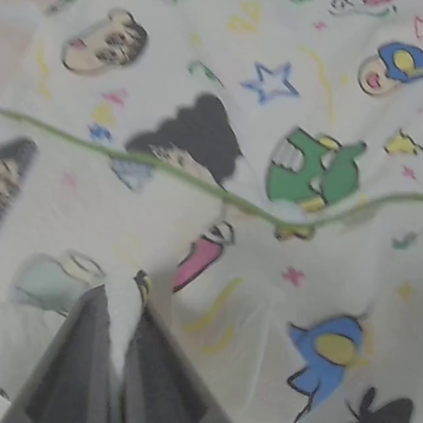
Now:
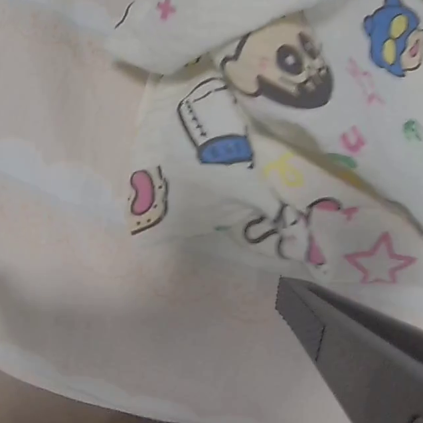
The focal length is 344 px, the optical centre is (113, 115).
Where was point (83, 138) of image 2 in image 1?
out of view
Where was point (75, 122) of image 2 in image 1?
out of view
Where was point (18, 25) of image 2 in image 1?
out of view
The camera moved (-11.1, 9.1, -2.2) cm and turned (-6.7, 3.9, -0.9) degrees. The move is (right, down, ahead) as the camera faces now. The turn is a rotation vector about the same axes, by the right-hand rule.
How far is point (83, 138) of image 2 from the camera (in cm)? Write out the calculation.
Same point in image 1: out of view, so can't triangulate
Depth by eye: about 13.6 cm
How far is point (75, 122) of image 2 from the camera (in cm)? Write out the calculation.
Same point in image 1: out of view, so can't triangulate
Depth by eye: about 13.8 cm
